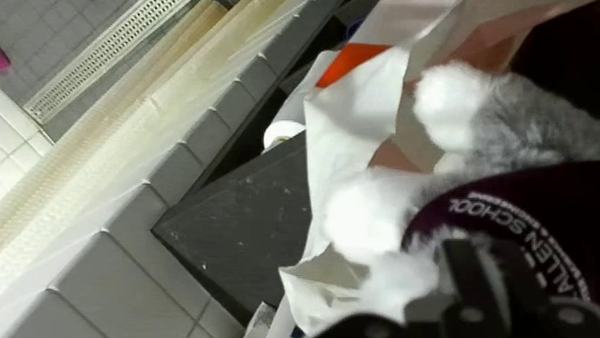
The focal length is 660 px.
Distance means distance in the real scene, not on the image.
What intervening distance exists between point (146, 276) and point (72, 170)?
0.343 meters

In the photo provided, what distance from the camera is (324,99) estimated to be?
0.936ft

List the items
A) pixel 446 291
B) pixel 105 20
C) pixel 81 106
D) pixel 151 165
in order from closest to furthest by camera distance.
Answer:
pixel 446 291 < pixel 151 165 < pixel 105 20 < pixel 81 106

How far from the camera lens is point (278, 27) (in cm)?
101.0

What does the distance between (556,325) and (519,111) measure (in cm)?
7.9

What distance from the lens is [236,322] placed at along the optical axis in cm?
65.2

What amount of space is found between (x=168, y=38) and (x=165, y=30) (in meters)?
0.318

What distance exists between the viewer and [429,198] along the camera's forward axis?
182 millimetres

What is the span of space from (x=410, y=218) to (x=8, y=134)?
73.70 inches

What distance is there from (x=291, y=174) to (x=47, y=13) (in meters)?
1.379

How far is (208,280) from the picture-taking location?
633 millimetres

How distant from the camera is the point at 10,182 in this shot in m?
1.811

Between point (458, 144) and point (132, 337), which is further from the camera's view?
point (132, 337)

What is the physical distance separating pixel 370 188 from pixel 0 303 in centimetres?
48.9

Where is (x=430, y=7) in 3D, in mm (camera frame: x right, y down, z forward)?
(58, -71, 290)

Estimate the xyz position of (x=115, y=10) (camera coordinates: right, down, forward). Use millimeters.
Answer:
(-430, -372, 1640)

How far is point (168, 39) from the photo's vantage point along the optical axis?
1316 mm

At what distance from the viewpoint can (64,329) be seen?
523mm

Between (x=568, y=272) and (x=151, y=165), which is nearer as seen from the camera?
(x=568, y=272)

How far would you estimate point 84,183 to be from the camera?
2.618ft

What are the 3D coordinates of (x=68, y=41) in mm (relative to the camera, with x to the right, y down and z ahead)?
(-572, -314, 1739)

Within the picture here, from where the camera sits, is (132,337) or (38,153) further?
(38,153)

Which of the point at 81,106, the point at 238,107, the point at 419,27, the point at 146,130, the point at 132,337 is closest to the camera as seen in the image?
the point at 419,27
